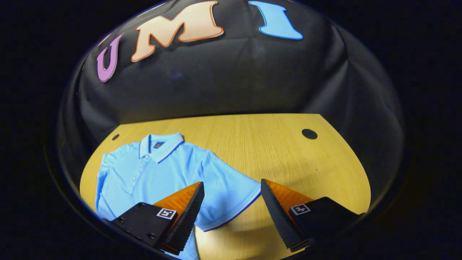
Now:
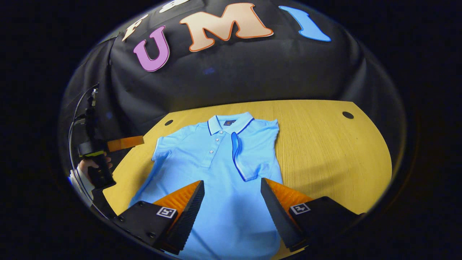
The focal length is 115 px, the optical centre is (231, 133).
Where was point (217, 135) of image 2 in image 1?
[143, 160]
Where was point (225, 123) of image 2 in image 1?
[155, 145]
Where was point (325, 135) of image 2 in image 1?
[268, 168]
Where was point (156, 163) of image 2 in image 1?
[99, 181]
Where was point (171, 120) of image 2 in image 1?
[118, 135]
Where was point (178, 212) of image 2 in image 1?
on the gripper
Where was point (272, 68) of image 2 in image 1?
[214, 75]
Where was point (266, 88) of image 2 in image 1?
[206, 100]
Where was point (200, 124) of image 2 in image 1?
[134, 144]
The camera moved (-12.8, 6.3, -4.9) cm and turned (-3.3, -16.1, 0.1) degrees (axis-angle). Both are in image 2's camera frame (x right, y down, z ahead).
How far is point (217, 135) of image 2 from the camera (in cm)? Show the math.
Same point in image 1: (143, 160)
Lens distortion: too large to triangulate
Estimated depth ≈ 35.8 cm
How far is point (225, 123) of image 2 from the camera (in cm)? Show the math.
Same point in image 1: (155, 145)
Lens distortion: too large to triangulate
Estimated depth ≈ 41.3 cm
